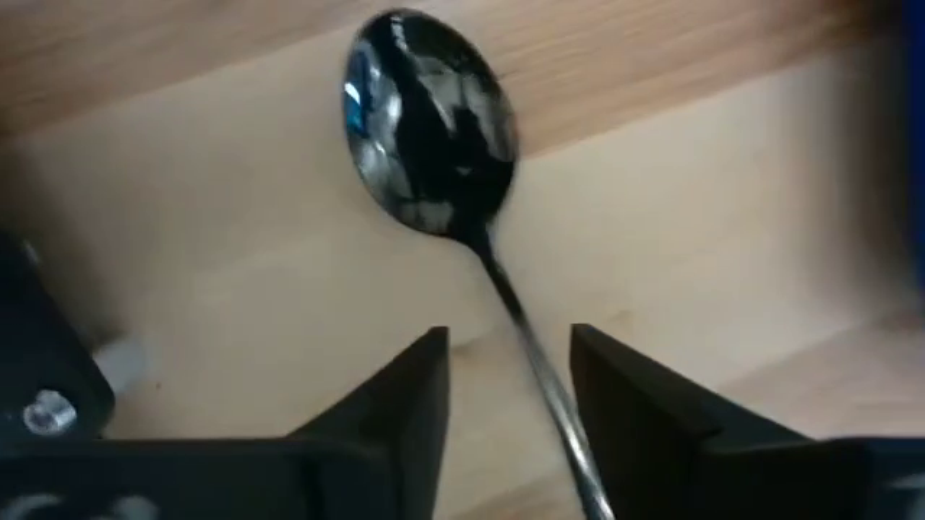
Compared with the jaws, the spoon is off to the left.
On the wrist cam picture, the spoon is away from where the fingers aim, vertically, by 2.0 inches up.
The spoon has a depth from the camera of 4.5 inches.
